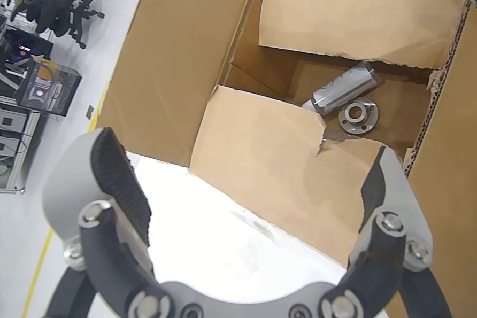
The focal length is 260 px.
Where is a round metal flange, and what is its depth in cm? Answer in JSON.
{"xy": [359, 117], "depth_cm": 37.2}
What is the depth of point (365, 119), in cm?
35.9
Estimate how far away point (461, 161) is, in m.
0.164
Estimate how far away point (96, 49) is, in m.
2.510
